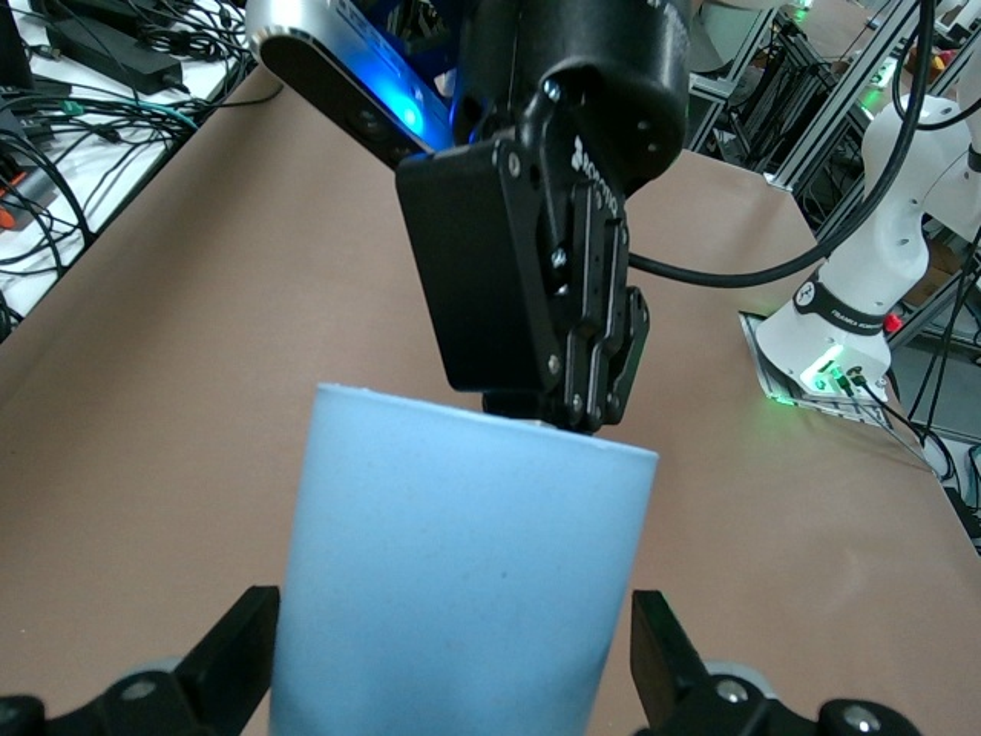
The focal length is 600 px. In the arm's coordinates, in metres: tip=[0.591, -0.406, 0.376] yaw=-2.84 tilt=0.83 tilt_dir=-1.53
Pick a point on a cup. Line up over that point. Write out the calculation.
Cup: at (460, 581)
Where the gripper would land: (458, 599)
Error right in the image ≈ -0.009 m
Error up in the image ≈ -0.012 m (measured in the arm's xy plane; from this camera angle, the point appears above the landing spot)
Image right, in the arm's axes = (cos(yaw), sin(yaw)) = (cos(-2.84), sin(-2.84)) = (-0.955, -0.297)
Image up, in the arm's axes = (-sin(yaw), cos(yaw)) = (0.297, -0.955)
Move = error right · image right + error up · image up = -0.009 · (-0.955, -0.297) + (-0.012) · (0.297, -0.955) = (0.005, 0.014) m
New position = tip + move = (0.591, -0.406) + (0.005, 0.014) = (0.596, -0.392) m
Length of the move = √(0.005² + 0.014²) = 0.015 m
Lined up before the move (within 0.02 m)? 0.015 < 0.02, so yes
